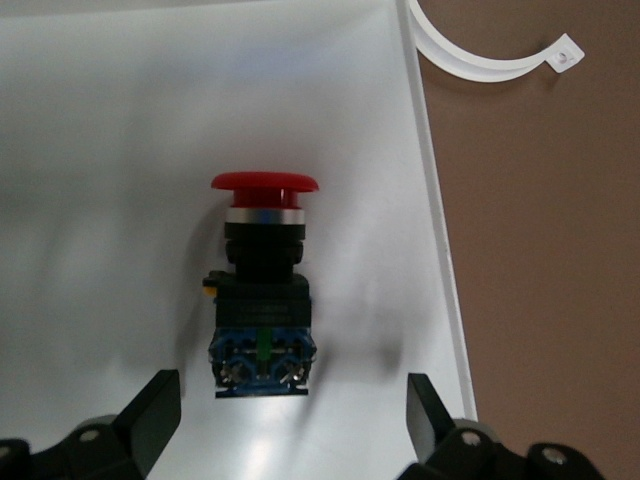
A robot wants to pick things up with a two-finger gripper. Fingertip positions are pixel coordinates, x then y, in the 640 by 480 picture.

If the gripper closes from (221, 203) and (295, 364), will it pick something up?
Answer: No

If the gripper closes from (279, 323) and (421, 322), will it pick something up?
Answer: No

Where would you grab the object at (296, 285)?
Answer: [[180, 281], [332, 281]]

